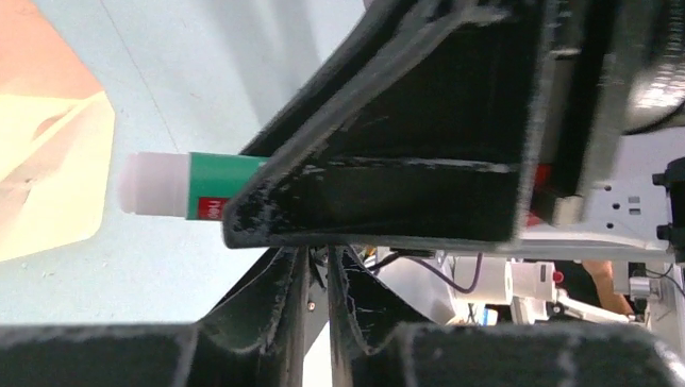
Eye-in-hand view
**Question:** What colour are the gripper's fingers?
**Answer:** Black

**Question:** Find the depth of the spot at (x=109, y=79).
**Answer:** 328 mm

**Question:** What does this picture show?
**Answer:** A robot gripper is holding a small tube with a pale end above a light surface, with a sheet of paper-like material to one side and a cluttered workspace with cables in the background.

